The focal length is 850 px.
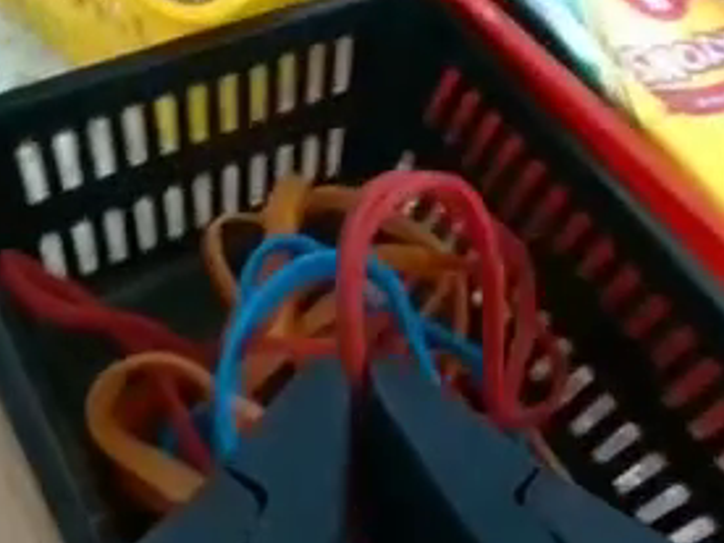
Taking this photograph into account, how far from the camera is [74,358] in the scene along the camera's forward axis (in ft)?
0.55

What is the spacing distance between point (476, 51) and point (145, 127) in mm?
68

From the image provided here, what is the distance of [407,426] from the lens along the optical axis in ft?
0.28

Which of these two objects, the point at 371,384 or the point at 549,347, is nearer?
the point at 371,384

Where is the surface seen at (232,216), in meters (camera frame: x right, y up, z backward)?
(-0.029, 0.012, -0.185)

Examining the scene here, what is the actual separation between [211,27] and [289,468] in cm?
11.0

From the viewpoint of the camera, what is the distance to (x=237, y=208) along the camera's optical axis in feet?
0.62

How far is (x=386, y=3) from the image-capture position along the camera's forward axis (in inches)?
7.00

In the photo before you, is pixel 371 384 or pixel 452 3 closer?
pixel 371 384

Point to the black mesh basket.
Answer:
[19,187]

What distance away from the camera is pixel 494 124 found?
0.18 metres

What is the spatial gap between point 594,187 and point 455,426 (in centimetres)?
9.1

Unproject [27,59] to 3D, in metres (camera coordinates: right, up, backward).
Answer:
(-0.088, 0.056, -0.216)

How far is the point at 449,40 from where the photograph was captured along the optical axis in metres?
0.18

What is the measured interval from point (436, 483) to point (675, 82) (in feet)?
0.51

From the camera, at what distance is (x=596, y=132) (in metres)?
0.17

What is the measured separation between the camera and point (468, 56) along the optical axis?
178 mm

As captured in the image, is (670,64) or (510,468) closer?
(510,468)
